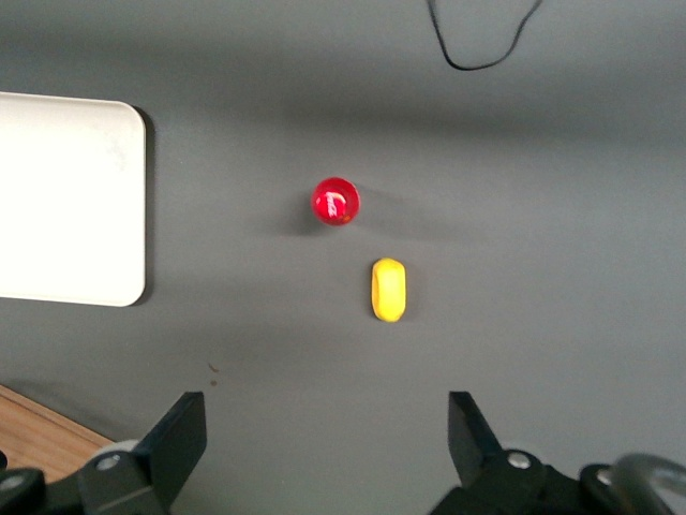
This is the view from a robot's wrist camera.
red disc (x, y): x=334, y=201
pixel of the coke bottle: Coke bottle not visible
